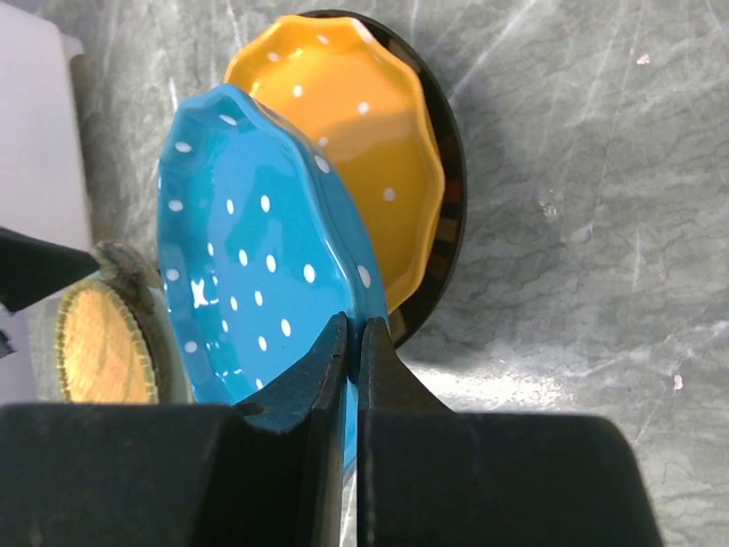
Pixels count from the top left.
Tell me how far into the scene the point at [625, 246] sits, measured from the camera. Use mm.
219 mm from the camera.
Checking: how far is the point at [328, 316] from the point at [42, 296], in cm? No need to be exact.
Estimated: 24 cm.
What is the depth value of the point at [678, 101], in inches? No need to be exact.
I'd estimate 8 in.
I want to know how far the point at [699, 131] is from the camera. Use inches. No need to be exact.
Estimated at 8 in.
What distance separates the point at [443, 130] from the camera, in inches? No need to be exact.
Approximately 9 in.
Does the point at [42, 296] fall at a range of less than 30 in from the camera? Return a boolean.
true
